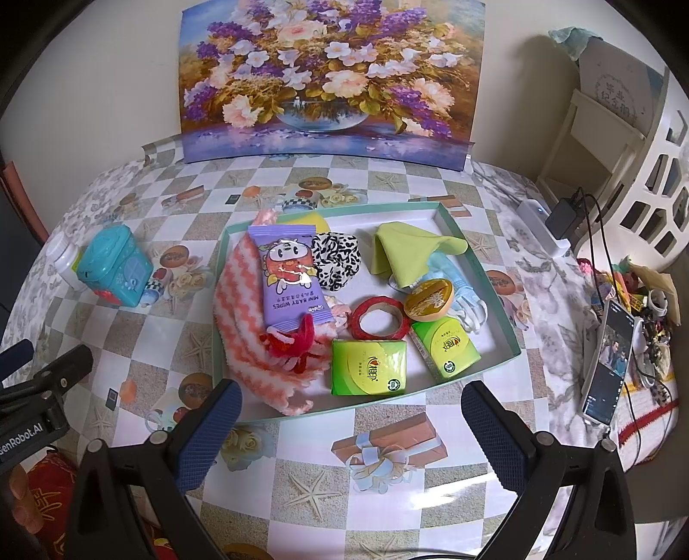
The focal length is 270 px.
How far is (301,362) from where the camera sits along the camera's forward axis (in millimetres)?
213

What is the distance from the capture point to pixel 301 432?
0.211m

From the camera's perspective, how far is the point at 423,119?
0.380 m

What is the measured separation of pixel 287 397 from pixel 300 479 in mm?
85

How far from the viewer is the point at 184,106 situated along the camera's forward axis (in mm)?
351

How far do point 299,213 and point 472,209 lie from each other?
27.4cm

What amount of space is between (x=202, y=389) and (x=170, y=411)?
0.047 metres

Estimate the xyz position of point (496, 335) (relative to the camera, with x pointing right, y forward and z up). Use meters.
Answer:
(0.163, 0.259, -0.035)

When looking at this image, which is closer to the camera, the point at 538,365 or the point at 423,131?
the point at 538,365

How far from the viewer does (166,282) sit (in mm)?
286

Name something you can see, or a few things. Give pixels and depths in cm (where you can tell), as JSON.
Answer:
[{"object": "shallow green-rimmed tray", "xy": [475, 266], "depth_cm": 28.6}, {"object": "purple baby wipes pack", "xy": [293, 280], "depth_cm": 21.6}, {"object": "lime cloth", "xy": [409, 250], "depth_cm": 25.5}, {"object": "black-and-white scrunchie", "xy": [338, 259], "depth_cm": 25.6}, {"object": "red tape ring", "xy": [379, 321]}, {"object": "pink-and-white zigzag cloth", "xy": [241, 328], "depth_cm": 21.8}]

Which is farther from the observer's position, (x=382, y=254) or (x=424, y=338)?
(x=382, y=254)

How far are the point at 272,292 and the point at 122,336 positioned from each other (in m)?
0.232

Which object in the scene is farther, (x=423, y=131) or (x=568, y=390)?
(x=423, y=131)

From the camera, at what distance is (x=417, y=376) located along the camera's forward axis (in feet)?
0.785

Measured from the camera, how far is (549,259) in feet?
1.105

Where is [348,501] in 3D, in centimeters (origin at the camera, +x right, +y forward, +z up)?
(-0.1, 18.0, -16.9)

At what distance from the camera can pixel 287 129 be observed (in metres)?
0.407
